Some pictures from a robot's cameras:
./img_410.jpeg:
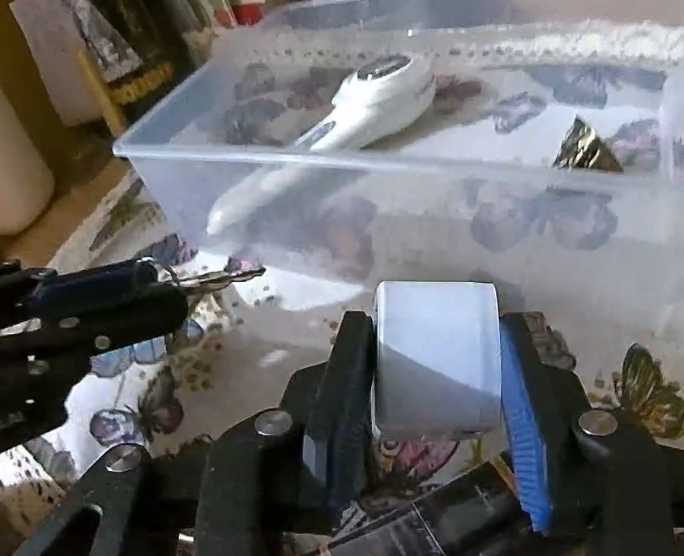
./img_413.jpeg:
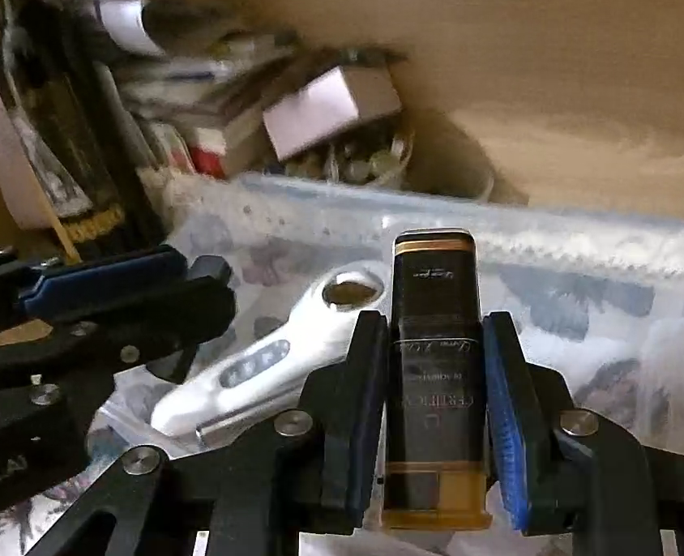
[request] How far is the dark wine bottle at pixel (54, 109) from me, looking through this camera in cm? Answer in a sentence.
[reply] By my estimate, the dark wine bottle at pixel (54, 109) is 27.4 centimetres from the camera.
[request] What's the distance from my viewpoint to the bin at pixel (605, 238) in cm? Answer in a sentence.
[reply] The camera sees the bin at pixel (605, 238) at a depth of 26.3 centimetres.
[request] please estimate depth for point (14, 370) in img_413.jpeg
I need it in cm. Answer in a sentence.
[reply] The camera is separated from point (14, 370) in img_413.jpeg by 9.2 centimetres.
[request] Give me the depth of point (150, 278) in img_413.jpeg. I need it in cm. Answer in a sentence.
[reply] By my estimate, point (150, 278) in img_413.jpeg is 15.6 centimetres from the camera.
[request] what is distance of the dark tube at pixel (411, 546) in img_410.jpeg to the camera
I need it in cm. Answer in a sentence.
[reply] The estimated depth of the dark tube at pixel (411, 546) in img_410.jpeg from the camera is 13.0 centimetres.
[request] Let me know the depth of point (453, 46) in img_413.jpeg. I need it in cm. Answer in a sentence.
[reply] Point (453, 46) in img_413.jpeg is at a depth of 30.5 centimetres.
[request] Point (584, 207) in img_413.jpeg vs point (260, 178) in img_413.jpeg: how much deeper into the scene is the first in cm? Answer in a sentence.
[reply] From the viewpoint, point (584, 207) in img_413.jpeg is farther than point (260, 178) in img_413.jpeg by approximately 5.4 centimetres.
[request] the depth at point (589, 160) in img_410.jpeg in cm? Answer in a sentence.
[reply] The depth at point (589, 160) in img_410.jpeg is 18.2 centimetres.
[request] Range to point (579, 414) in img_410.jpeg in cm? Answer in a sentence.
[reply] The range from the camera to point (579, 414) in img_410.jpeg is 7.9 centimetres.
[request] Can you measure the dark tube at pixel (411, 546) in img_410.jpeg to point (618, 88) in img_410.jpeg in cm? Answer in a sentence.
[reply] The vector from the dark tube at pixel (411, 546) in img_410.jpeg to point (618, 88) in img_410.jpeg has a length of 25.9 centimetres.
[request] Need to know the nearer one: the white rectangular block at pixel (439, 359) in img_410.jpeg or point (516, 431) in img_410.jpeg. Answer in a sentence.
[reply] In the comparison between the white rectangular block at pixel (439, 359) in img_410.jpeg and point (516, 431) in img_410.jpeg, the closer to the camera is point (516, 431) in img_410.jpeg.
